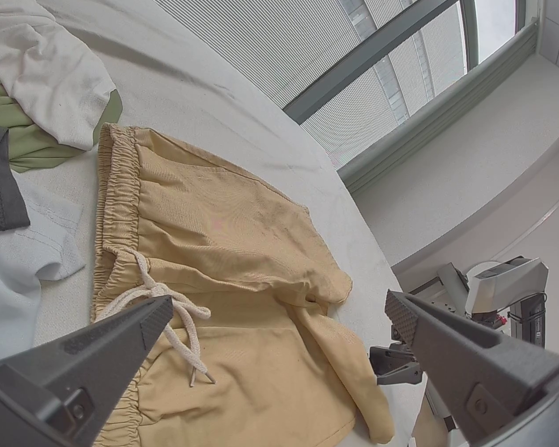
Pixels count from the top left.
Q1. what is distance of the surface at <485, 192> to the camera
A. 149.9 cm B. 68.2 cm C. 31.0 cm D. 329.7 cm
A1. A

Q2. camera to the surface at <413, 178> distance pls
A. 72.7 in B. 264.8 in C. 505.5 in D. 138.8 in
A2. A

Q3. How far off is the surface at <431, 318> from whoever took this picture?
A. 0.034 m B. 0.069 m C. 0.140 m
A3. B

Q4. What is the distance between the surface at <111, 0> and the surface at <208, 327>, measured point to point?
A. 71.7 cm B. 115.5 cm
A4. A

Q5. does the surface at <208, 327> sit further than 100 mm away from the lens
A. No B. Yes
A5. B

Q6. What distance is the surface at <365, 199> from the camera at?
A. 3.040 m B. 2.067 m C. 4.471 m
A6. B

